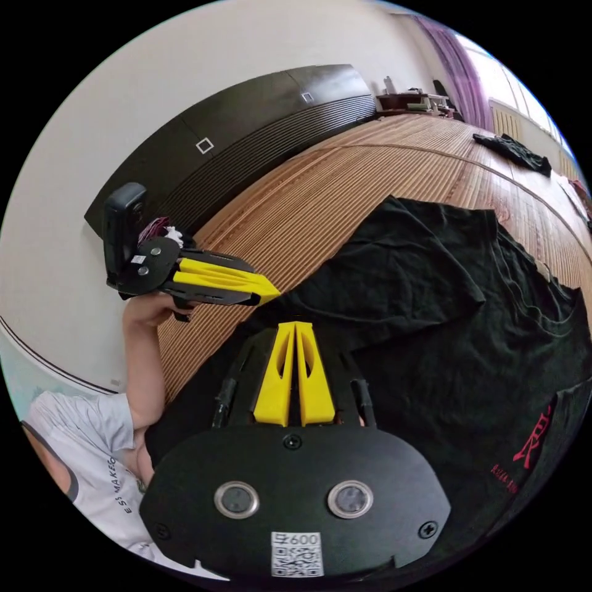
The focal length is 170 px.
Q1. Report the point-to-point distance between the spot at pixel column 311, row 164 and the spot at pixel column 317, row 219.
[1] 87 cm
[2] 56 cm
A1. 2

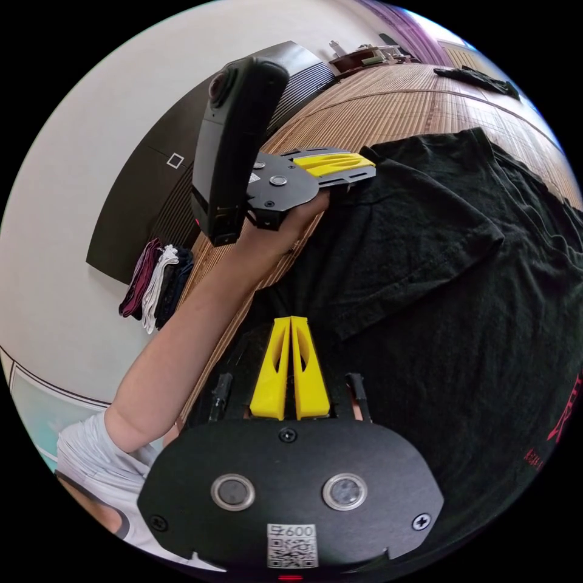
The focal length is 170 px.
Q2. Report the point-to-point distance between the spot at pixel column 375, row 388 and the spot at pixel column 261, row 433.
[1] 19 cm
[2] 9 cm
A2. 1

